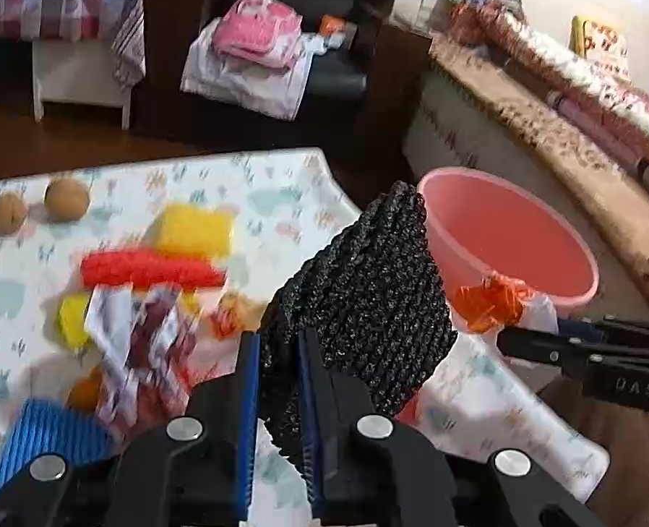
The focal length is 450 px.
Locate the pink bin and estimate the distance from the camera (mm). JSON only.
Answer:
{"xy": [509, 248], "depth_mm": 547}

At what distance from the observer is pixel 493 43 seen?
1.452 meters

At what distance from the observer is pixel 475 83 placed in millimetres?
1135

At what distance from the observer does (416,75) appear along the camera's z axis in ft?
4.407

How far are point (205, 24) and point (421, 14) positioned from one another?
101.1 cm

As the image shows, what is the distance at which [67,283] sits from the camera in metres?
0.282

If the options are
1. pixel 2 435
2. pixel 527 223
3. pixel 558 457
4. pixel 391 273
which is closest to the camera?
pixel 391 273

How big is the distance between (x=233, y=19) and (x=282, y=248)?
121.7 cm

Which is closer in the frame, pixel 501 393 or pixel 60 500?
pixel 60 500

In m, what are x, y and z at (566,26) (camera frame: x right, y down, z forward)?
(1.270, -1.164, 1.792)

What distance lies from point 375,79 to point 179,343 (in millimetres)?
1304

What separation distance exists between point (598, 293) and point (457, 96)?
2.442 feet

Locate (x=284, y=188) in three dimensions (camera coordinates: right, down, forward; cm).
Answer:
(-4.0, -7.6, 44.8)

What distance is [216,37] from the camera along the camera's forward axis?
1195 millimetres

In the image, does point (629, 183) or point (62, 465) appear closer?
point (62, 465)

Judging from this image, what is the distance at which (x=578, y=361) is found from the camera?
202 mm

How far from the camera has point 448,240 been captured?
381 mm

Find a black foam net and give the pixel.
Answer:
[368, 302]

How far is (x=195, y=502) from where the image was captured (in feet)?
0.215
